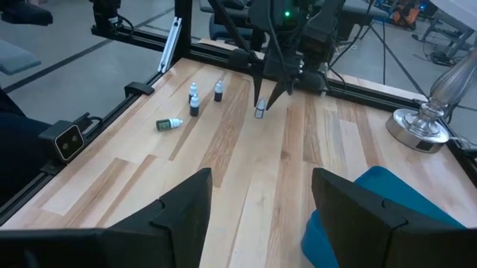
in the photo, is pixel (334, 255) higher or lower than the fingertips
lower
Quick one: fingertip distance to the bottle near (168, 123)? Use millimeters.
374 millimeters
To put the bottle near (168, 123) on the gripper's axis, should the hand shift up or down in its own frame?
down
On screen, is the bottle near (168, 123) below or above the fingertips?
above
